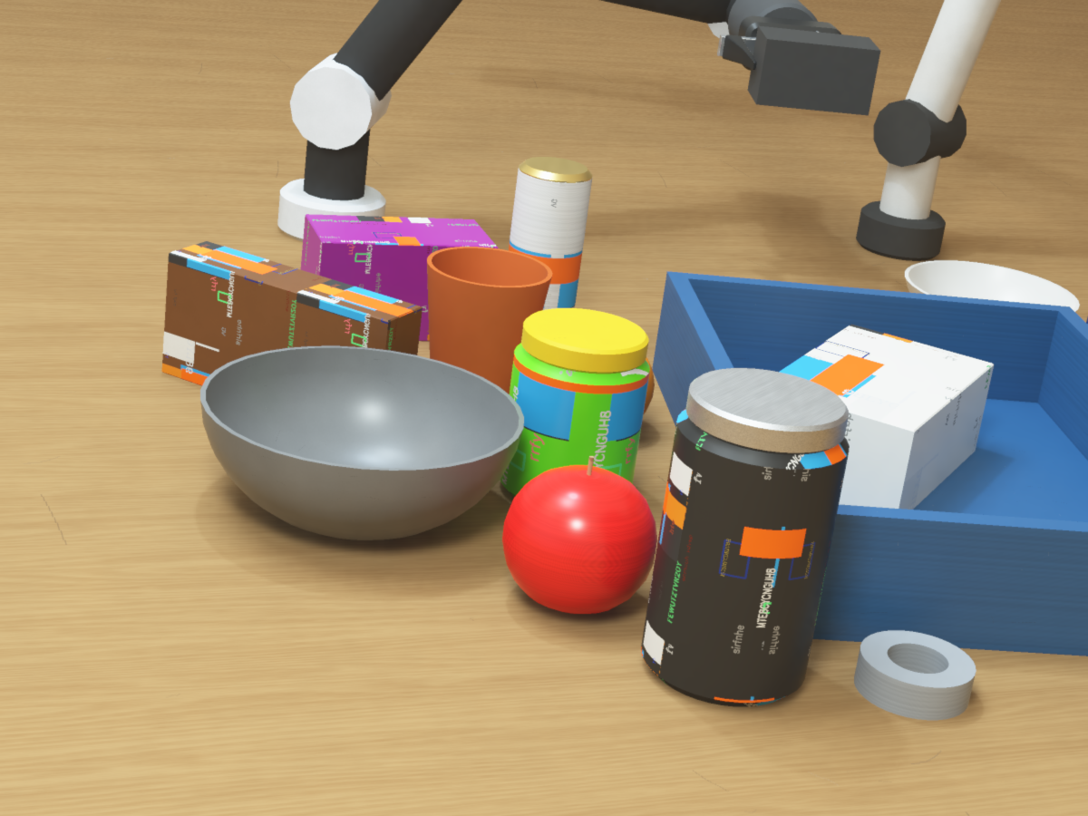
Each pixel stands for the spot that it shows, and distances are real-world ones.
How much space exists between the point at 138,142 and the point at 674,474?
100.2cm

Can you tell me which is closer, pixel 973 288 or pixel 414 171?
pixel 973 288

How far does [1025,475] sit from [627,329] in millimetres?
320

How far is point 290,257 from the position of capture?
159.3cm

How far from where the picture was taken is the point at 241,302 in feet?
4.215

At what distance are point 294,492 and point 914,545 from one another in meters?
0.333

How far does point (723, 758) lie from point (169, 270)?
1.774ft

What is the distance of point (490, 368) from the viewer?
1311mm

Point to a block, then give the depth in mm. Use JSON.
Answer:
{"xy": [813, 71], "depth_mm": 1542}

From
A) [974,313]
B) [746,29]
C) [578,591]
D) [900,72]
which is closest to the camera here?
[578,591]

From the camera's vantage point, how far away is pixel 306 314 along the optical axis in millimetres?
1262

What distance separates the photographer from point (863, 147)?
219.5cm

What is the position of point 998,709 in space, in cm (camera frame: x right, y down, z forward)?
(23.6, 15.6, 104.3)

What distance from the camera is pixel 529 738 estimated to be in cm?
95.9

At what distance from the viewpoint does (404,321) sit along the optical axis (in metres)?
1.251

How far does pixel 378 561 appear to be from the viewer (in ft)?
3.654

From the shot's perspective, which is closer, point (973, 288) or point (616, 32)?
point (973, 288)

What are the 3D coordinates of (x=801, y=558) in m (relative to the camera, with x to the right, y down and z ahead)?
(0.126, 0.073, 0.982)
